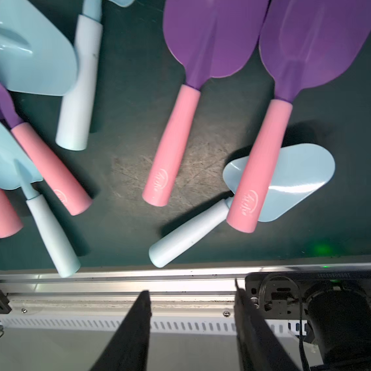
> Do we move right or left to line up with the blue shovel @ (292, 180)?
right
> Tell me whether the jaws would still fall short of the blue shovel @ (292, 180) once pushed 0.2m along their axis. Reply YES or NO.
NO
